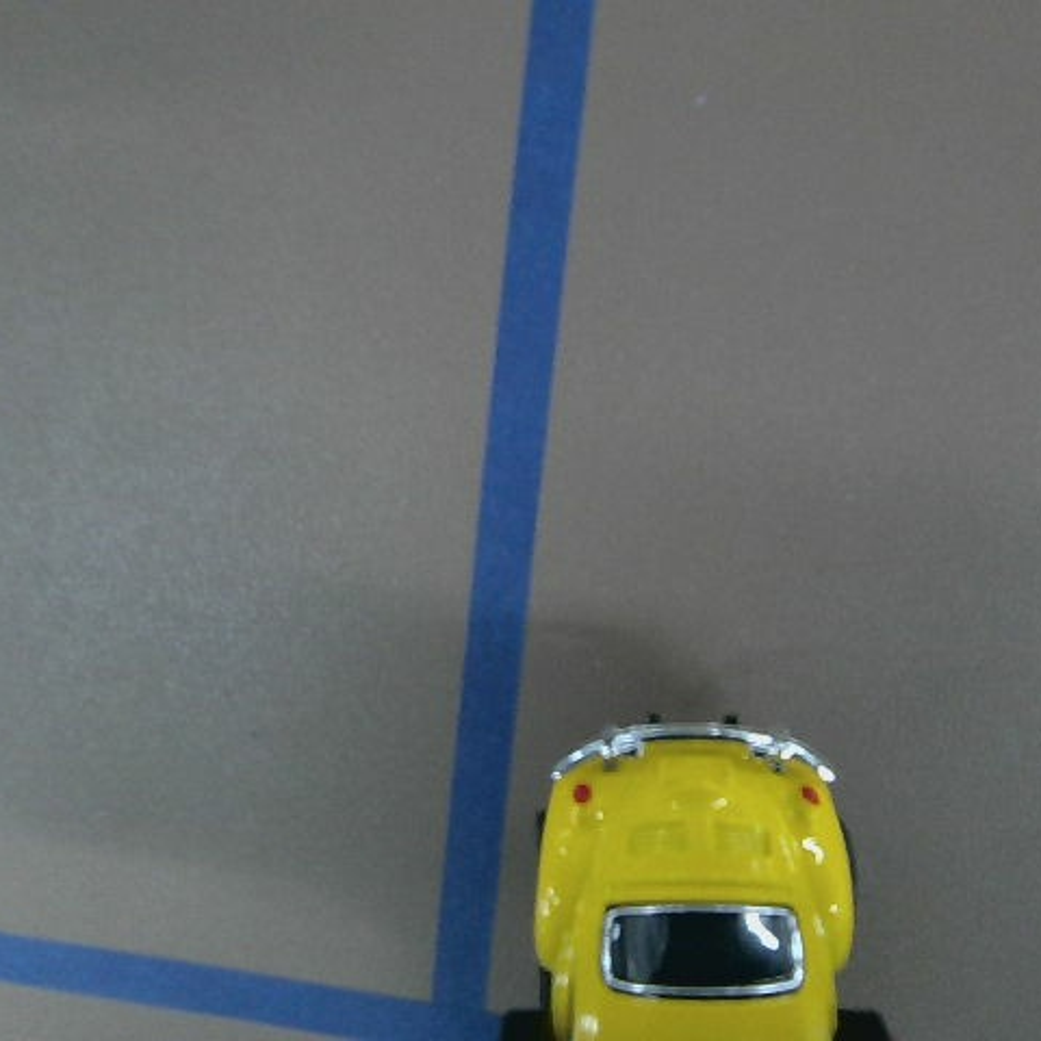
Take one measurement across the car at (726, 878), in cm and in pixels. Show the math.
Actual size: about 4.4 cm
Opposite edges: (536, 878), (853, 878)
Size in the image = 853 - 536 = 317 px
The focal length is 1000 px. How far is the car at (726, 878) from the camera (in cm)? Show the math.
Distance from the camera = focal length * actual size / size in the image = 1000 * 4.4 / 317 = 13.9 cm
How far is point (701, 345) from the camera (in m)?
0.17
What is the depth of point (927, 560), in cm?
16.9
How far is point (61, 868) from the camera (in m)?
0.19
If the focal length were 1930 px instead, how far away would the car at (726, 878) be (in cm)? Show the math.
Distance from the camera = focal length * actual size / size in the image = 1930 * 4.4 / 317 = 26.8 cm
